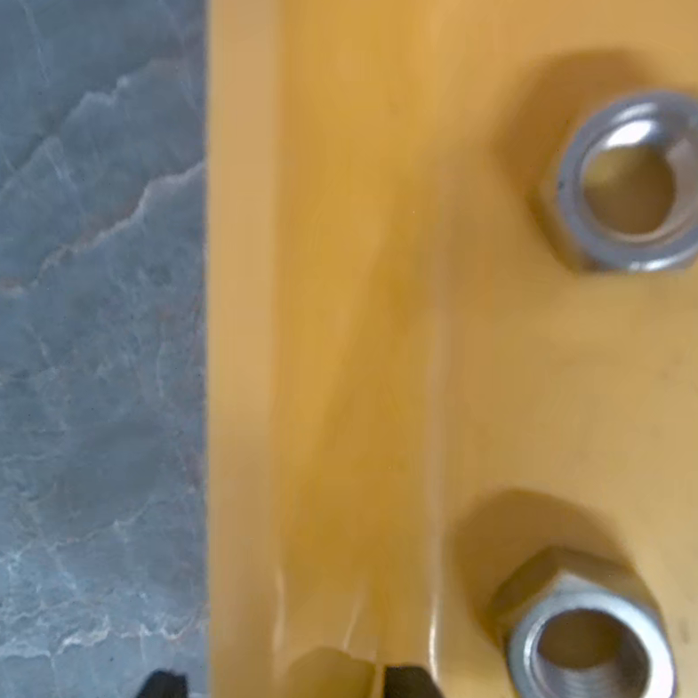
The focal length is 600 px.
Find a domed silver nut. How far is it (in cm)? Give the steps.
Pixel: (577, 611)
Edges: (508, 665), (663, 624)
Apparent size = √((663 − 508)² + (665 − 624)²) = 160 px
Real size ≈ 2.5 cm
Depth = focal length × real size ÷ apparent size = 600 × 2.5 ÷ 160 = 9.4 cm
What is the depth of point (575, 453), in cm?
10.4
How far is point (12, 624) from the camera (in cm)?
13.7
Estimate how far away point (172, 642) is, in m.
0.13
